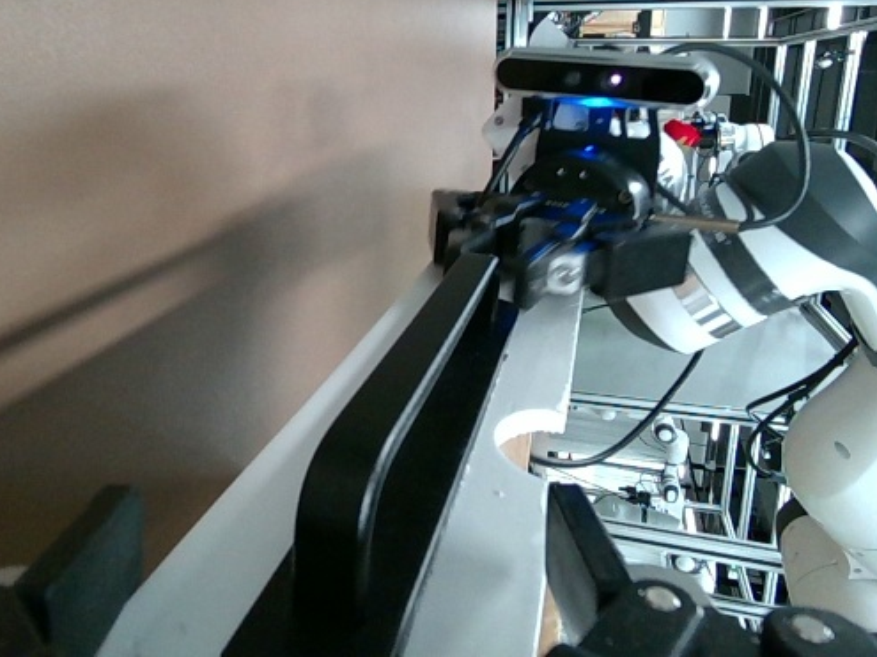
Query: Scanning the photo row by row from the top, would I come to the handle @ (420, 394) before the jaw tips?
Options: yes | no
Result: yes
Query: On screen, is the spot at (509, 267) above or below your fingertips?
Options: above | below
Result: above
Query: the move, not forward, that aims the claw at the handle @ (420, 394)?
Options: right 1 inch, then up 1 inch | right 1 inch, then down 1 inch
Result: right 1 inch, then up 1 inch
